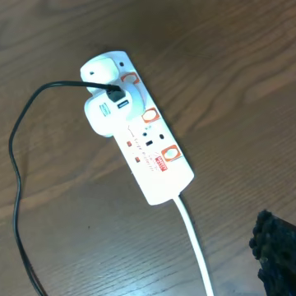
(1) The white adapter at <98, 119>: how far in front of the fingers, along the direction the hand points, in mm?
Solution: ~225 mm.
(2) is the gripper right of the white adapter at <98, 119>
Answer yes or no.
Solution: Yes.
